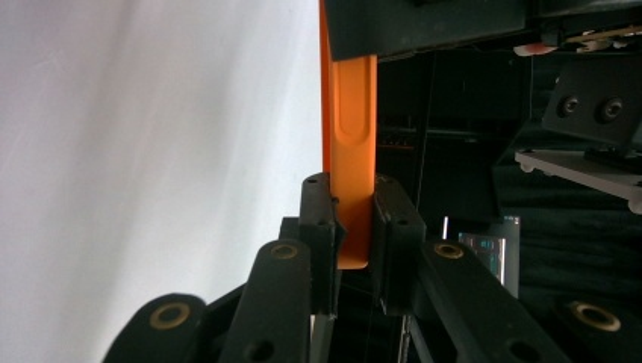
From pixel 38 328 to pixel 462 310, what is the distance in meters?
0.147

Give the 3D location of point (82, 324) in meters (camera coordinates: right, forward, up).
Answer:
(-0.099, 0.136, -0.060)

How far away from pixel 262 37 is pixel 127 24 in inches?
4.85

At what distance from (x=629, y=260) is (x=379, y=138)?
1.805 meters

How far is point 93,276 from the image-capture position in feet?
0.455

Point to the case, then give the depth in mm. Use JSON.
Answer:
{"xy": [352, 152], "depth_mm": 87}

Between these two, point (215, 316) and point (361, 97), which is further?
point (361, 97)

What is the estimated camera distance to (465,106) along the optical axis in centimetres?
155.1

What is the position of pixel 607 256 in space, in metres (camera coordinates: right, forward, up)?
(1.886, 2.141, -0.494)

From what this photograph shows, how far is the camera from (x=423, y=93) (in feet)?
3.927

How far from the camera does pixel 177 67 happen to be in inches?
6.79

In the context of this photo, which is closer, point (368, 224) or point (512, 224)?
point (368, 224)

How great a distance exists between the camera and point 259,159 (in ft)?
0.874

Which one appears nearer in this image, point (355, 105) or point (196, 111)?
point (355, 105)

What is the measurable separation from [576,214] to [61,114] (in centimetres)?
274.4

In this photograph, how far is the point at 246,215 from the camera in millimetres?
254

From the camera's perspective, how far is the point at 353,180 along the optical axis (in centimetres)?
8.9

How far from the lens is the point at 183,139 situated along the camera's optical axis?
0.183 m
